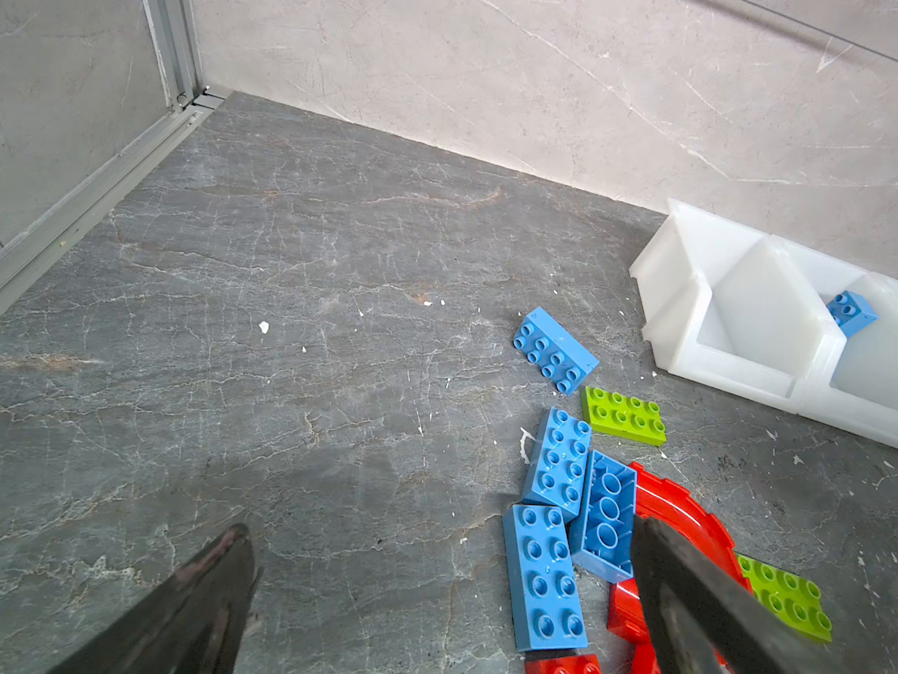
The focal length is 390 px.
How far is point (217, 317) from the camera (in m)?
0.279
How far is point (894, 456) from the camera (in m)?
0.367
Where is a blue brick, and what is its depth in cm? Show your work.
Location: (550, 627)
Edges: (510, 581), (573, 573)
Apparent span = √((573 − 510)² + (581 − 573)²) = 64 px
Actual span ≈ 3.5 cm
Distance from the camera = focal length × actual span / apparent span = 390 × 3.5 / 64 = 21.3 cm
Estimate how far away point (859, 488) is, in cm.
33.2
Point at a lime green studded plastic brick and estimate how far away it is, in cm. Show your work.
Location: (627, 417)
Edges: (582, 406), (664, 426)
Apparent span = √((664 − 582)² + (426 − 406)²) = 84 px
Actual span ≈ 6.8 cm
Distance from the camera = focal length × actual span / apparent span = 390 × 6.8 / 84 = 31.6 cm
